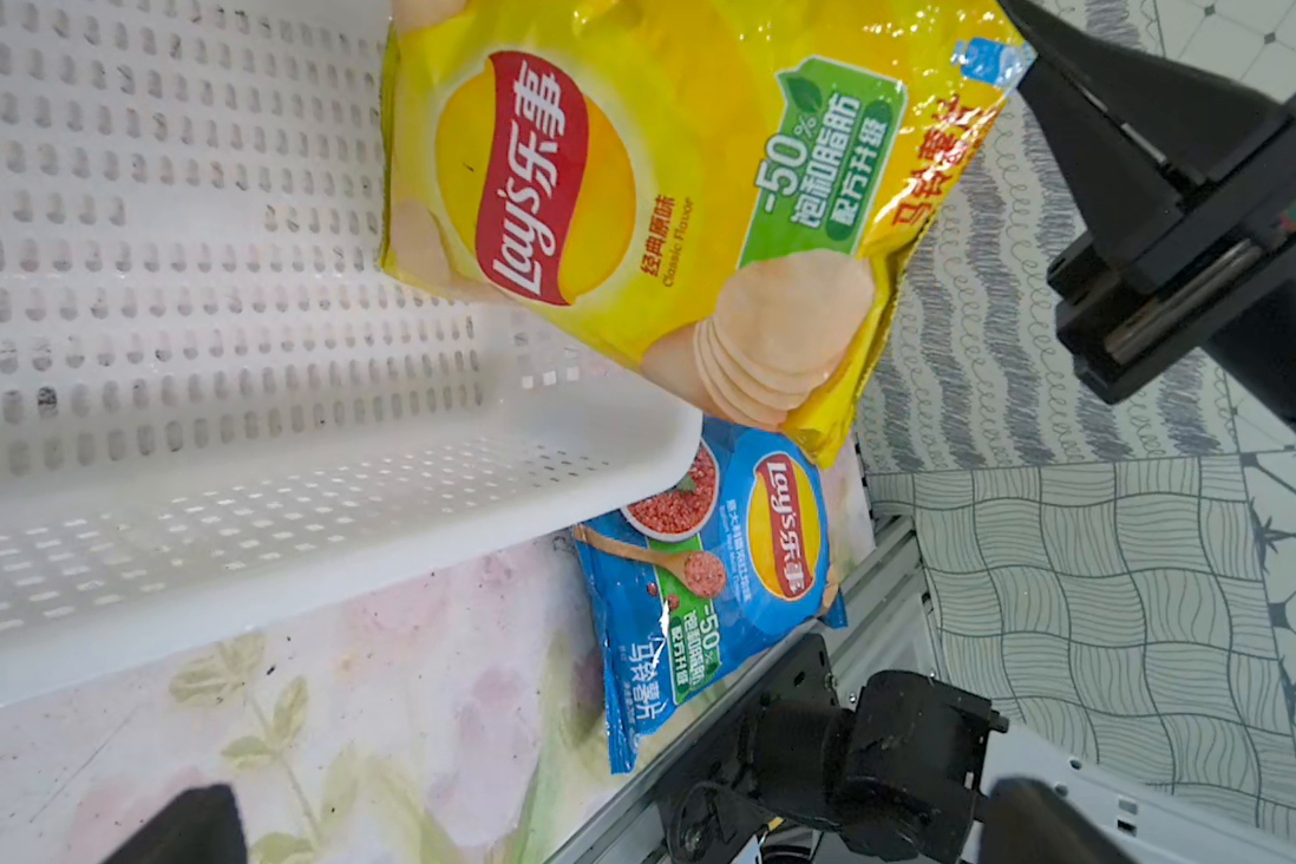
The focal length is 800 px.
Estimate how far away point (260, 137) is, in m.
0.336
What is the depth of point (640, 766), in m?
0.462
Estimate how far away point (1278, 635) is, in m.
0.592
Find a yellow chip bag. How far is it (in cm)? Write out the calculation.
Location: (685, 145)
Endpoints: (394, 6), (919, 237)
Apparent size = sqrt((919 - 394)^2 + (237 - 6)^2) = 574 px
Actual size ≈ 16.1 cm
Depth = focal length * actual size / apparent size = 800 * 16.1 / 574 = 22.4 cm
